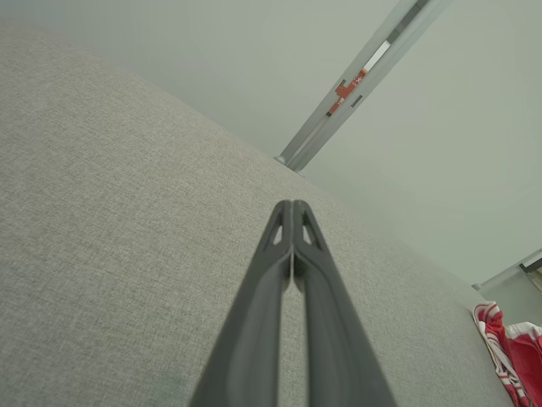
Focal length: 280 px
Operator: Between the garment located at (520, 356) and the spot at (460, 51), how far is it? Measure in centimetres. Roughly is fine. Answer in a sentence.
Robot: distance from the spot at (460, 51) to the garment located at (520, 356) is roughly 62 centimetres
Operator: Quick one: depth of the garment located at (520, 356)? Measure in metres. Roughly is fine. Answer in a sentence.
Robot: The distance from the camera to the garment located at (520, 356) is 0.39 metres.
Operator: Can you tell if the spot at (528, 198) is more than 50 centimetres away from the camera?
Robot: yes
